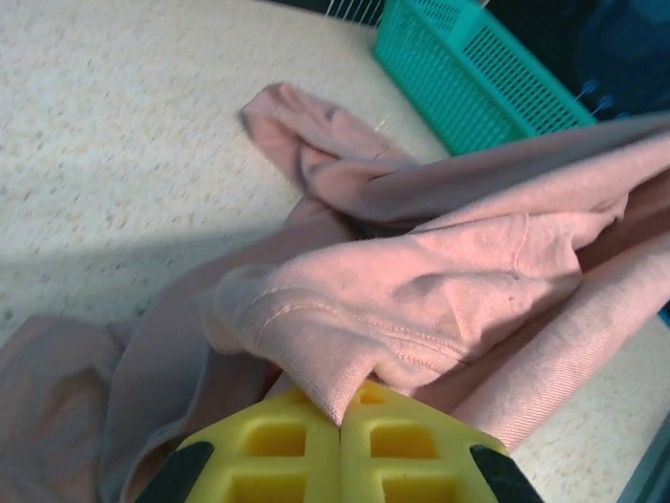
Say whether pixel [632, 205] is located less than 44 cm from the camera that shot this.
Yes.

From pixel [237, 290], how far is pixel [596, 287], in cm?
13.7 cm.

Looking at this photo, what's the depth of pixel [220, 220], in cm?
31.9 cm.

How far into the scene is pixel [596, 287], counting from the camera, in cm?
15.5 cm.

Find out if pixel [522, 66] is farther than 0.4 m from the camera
Yes.

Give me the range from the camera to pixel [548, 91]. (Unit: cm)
64.6 cm.

